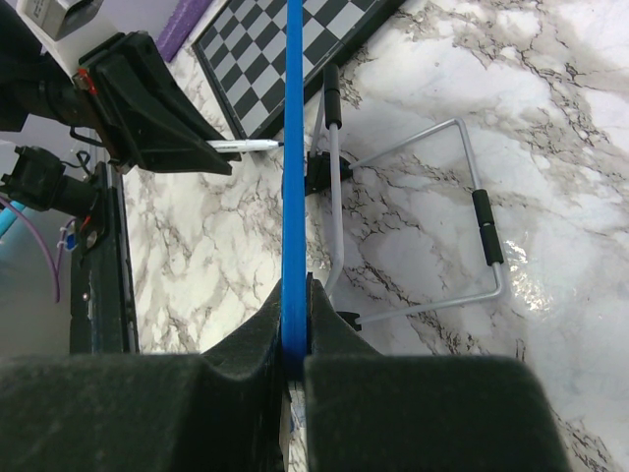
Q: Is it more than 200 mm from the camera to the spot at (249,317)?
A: yes
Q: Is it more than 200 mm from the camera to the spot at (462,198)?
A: yes
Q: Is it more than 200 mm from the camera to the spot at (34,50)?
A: yes
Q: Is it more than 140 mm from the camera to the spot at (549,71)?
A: yes
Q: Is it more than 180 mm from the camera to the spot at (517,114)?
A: yes
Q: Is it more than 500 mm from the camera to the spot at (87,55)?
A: no
